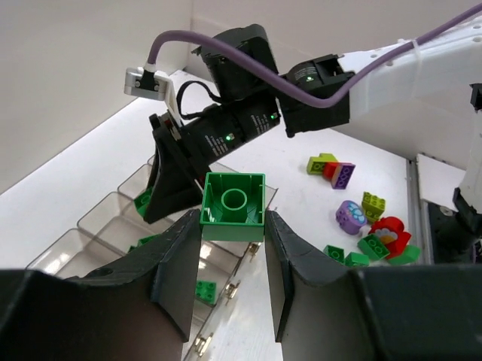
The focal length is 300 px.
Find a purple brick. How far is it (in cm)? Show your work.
Pixel: (350, 216)
Endpoints: (339, 206), (361, 227)
Size in pixels = √((361 − 339)² + (227 − 206)²) = 30 px
Physical size ≈ 5.8 cm
Depth = focal length × physical size ÷ size in pixels = 300 × 5.8 ÷ 30 = 58.0 cm
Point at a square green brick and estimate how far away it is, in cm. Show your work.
Pixel: (233, 206)
Endpoints: (231, 241), (233, 173)
Size in pixels = √((233 − 231)² + (241 − 173)²) = 68 px
Physical size ≈ 3.6 cm
Depth = focal length × physical size ÷ size in pixels = 300 × 3.6 ÷ 68 = 15.9 cm
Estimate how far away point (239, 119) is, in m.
0.323
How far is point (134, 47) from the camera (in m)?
0.637
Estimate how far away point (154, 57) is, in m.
0.283
